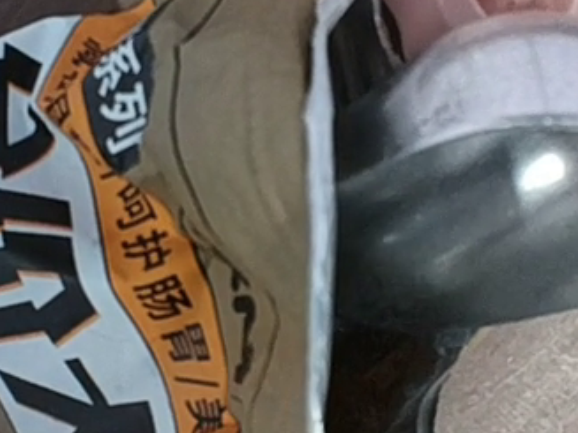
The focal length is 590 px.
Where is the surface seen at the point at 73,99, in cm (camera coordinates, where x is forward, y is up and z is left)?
(13.4, 2.8, 5.1)

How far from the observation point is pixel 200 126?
9.6cm

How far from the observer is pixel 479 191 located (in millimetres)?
83

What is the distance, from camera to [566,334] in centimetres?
21.6

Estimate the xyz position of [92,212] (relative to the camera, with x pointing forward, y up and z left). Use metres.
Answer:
(0.132, 0.001, 0.045)

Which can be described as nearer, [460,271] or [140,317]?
[460,271]

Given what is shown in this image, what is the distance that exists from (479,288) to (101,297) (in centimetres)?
8.4

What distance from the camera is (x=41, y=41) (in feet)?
0.47

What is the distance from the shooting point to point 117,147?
125 mm

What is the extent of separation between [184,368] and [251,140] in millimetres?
67

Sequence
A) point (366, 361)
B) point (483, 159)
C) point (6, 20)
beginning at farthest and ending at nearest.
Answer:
point (6, 20) → point (366, 361) → point (483, 159)

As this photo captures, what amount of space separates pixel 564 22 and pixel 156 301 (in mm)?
100

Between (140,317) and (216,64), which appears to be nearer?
(216,64)

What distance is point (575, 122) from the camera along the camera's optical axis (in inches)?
2.66

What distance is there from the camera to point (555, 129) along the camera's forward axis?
6.9 centimetres

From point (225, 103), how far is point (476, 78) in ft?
0.12

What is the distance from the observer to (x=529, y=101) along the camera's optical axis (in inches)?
2.80

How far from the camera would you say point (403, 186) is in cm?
8.4

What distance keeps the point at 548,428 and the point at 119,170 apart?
0.20 m

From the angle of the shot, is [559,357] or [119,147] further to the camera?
[559,357]

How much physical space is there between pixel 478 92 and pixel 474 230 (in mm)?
24

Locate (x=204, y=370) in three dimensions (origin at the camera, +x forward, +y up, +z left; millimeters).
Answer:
(129, -34, 19)

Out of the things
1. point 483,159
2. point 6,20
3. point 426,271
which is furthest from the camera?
point 6,20
